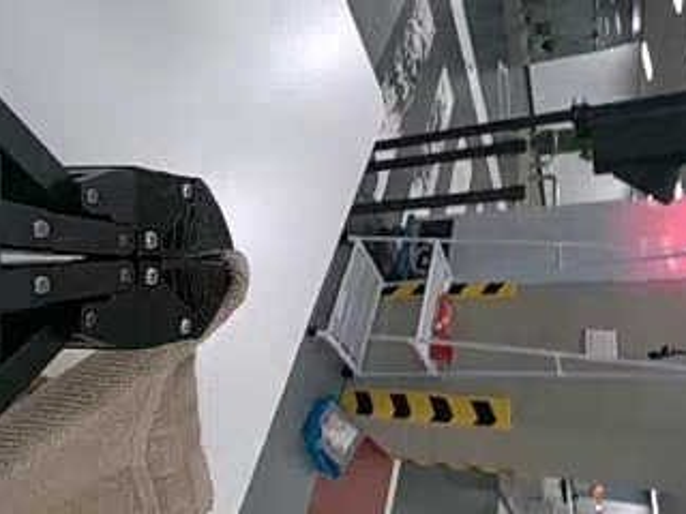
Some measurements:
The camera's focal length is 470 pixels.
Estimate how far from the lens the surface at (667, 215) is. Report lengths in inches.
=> 86.6 in.
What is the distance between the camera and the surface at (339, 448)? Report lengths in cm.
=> 198.7 cm.
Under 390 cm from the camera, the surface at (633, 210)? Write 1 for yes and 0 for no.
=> 1
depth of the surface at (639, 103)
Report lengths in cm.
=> 166.0 cm.
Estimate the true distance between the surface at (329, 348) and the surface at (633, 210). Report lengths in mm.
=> 1725 mm.
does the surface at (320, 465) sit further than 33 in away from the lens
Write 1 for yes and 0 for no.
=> 1
